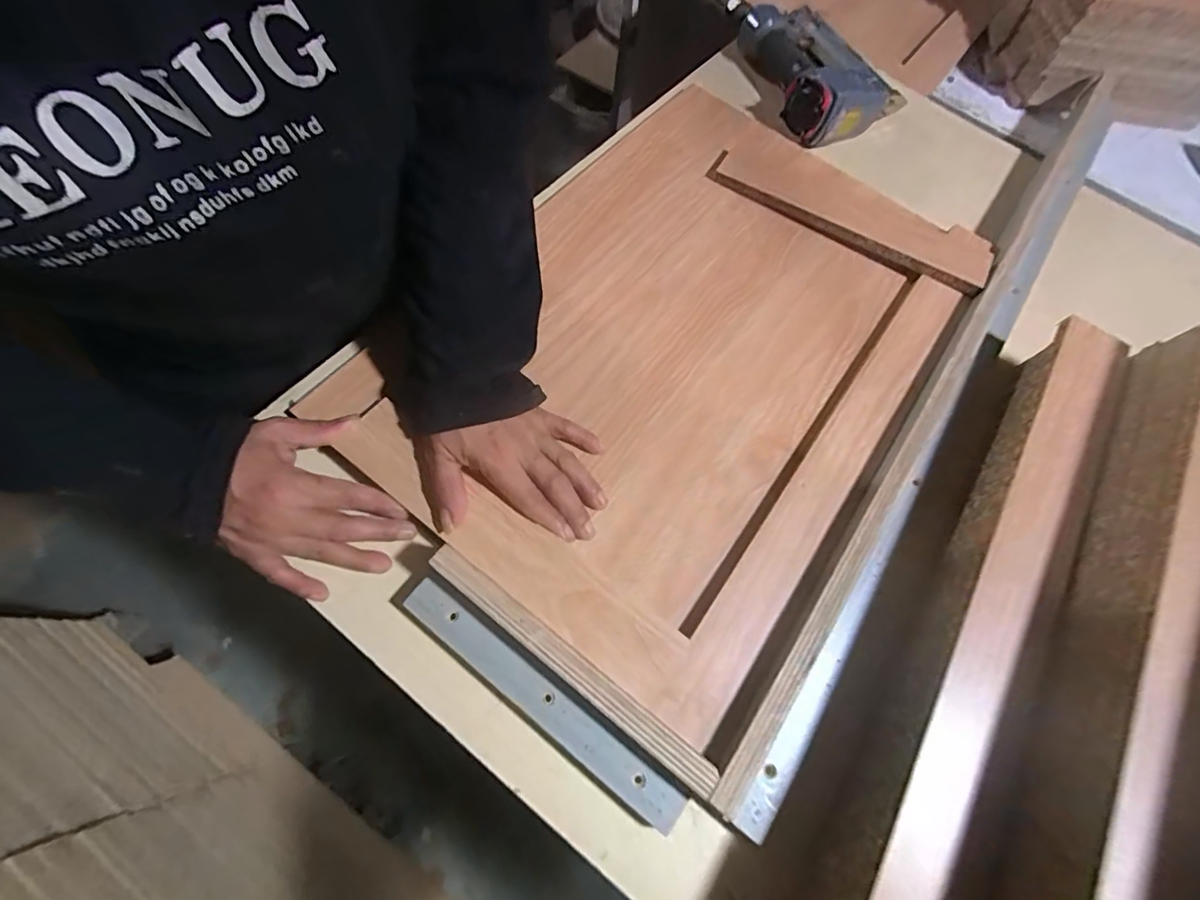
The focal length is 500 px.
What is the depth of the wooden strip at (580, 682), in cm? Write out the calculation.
Edges: (438, 550), (714, 788)
Actual size ≈ 23.6 cm
Size in pixels = √((714 - 438)² + (788 - 550)²) = 364 px
Distance from the camera = focal length · actual size / size in pixels = 500 · 23.6 / 364 = 32.4 cm
